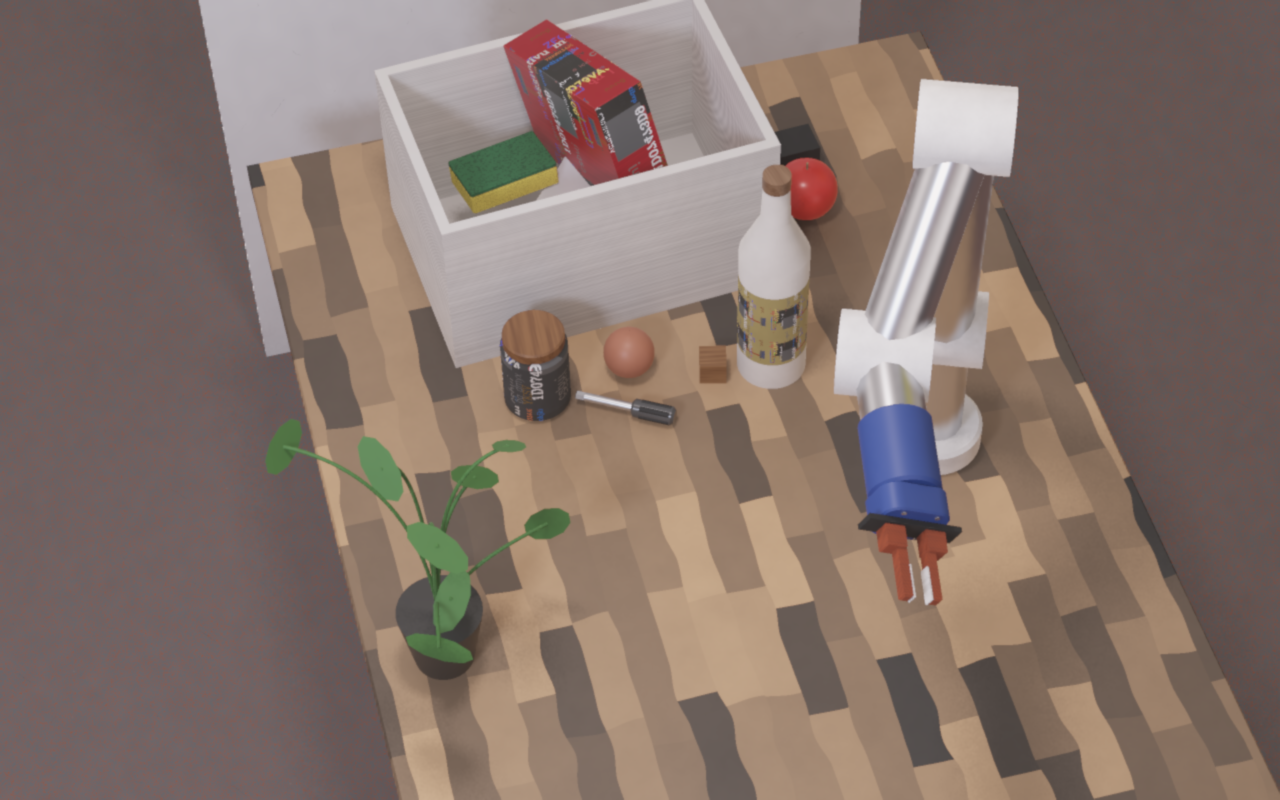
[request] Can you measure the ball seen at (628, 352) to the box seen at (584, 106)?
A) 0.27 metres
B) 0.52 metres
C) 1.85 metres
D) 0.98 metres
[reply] A) 0.27 metres
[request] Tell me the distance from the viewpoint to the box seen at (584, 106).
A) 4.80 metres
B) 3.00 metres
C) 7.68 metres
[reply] B) 3.00 metres
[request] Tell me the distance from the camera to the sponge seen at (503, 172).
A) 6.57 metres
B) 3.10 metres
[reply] B) 3.10 metres
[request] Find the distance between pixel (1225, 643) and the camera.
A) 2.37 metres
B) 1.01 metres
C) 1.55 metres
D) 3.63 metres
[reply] D) 3.63 metres
